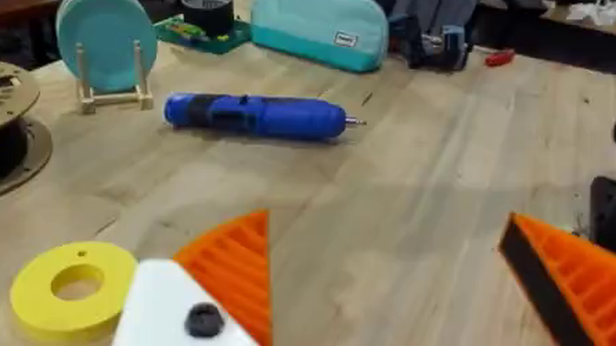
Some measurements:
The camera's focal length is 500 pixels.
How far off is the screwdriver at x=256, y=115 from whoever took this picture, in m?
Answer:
Relative to the camera, the screwdriver at x=256, y=115 sits at a depth of 0.557 m.
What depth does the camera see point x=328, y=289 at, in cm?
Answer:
The depth of point x=328, y=289 is 39.0 cm.
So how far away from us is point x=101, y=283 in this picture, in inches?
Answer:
The depth of point x=101, y=283 is 14.1 in.
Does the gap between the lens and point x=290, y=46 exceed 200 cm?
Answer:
No
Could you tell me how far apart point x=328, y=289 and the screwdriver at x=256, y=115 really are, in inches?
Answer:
The actual distance between point x=328, y=289 and the screwdriver at x=256, y=115 is close to 9.4 in.
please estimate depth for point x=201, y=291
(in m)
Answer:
In this image, the depth of point x=201, y=291 is roughly 0.139 m.
